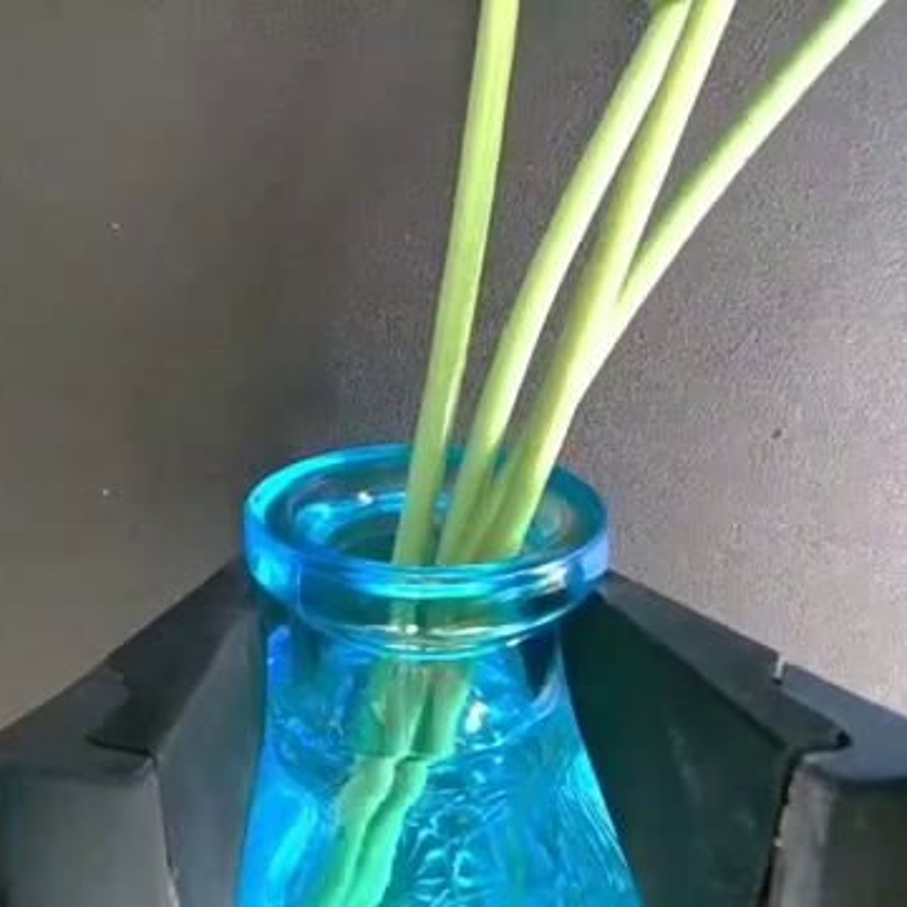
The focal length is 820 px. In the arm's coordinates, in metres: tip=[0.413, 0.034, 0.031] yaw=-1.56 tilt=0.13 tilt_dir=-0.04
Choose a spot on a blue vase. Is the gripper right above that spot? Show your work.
Blue vase: at (427, 804)
Where the gripper would land: (438, 596)
Offset right in the image ≈ -0.003 m
Offset up in the image ≈ -0.017 m
Image right, in the arm's axes = (cos(yaw), sin(yaw)) = (cos(-1.56), sin(-1.56)) = (0.011, -1.000)
Image up, in the arm's axes = (-sin(yaw), cos(yaw)) = (1.000, 0.011)
Move = offset right × image right + offset up × image up = -0.003 × (0.011, -1.000) + (-0.017) × (1.000, 0.011) = (-0.017, 0.003) m
New position = tip + move = (0.413, 0.034) + (-0.017, 0.003) = (0.396, 0.037) m
Distance to move = √((-0.017)² + 0.003²) = 0.017 m
Lined up (within 0.02 m)? 0.017 < 0.02, so yes
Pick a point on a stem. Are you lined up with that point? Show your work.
Stem: at (583, 212)
Where the gripper would land: (438, 596)
Offset right in the image ≈ 0.022 m
Offset up in the image ≈ 0.050 m
Image right, in the arm's axes = (cos(yaw), sin(yaw)) = (cos(-1.56), sin(-1.56)) = (0.011, -1.000)
Image up, in the arm's axes = (-sin(yaw), cos(yaw)) = (1.000, 0.011)
Move = offset right × image right + offset up × image up = 0.022 × (0.011, -1.000) + 0.050 × (1.000, 0.011) = (0.050, -0.021) m
New position = tip + move = (0.413, 0.034) + (0.050, -0.021) = (0.463, 0.013) m
Distance to move = √(0.050² + (-0.021)²) = 0.054 m
Lined up (within 0.02 m)? 0.054 ≥ 0.02, so no
